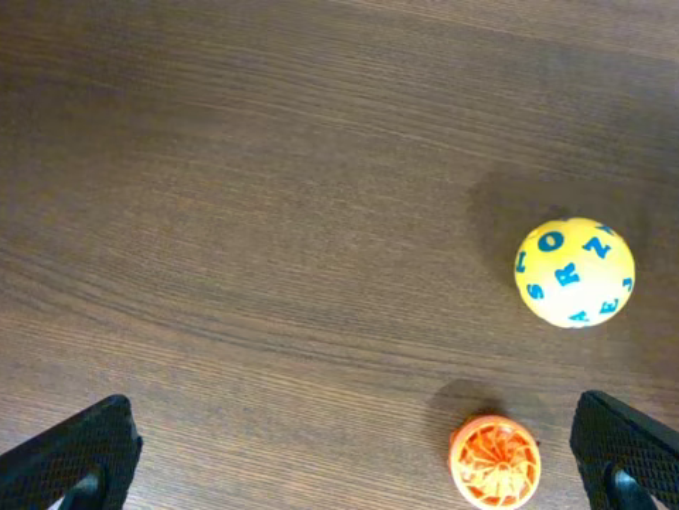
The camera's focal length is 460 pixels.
So how far away from us is point (471, 414) in this picture? Maybe 292 mm.
Need the closer of point (579, 451) and point (279, 145) to the camera. Going with point (579, 451).
How far is point (140, 237) from me, looking through this camera? Maybe 330 mm.
Given 700 mm, is point (309, 349) nearer the camera than that? Answer yes or no. yes
i need the depth for point (13, 94) 360 mm or so.
What's the distance to point (505, 337) from the camera position? It's roughly 300 mm from the lens.
how far is it point (13, 94) to point (579, 451) approx 434 mm
